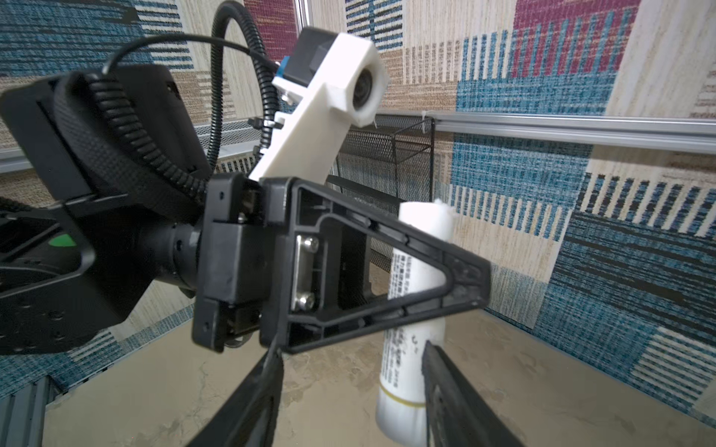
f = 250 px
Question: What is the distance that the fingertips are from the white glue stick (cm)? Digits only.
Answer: 2.4

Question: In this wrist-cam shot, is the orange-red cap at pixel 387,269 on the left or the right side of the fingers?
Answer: no orange-red cap in view

